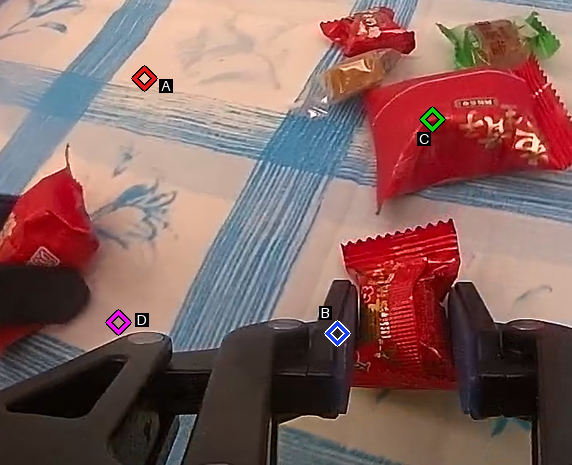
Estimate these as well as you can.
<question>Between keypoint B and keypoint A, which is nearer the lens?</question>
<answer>keypoint B</answer>
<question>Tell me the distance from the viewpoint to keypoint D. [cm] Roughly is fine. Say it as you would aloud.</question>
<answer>nineteen centimetres</answer>
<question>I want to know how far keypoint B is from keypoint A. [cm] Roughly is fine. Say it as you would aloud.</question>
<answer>nineteen centimetres</answer>
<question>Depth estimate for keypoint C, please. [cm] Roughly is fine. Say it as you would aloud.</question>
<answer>eighteen centimetres</answer>
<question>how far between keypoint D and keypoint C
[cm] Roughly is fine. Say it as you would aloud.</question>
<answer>twelve centimetres</answer>
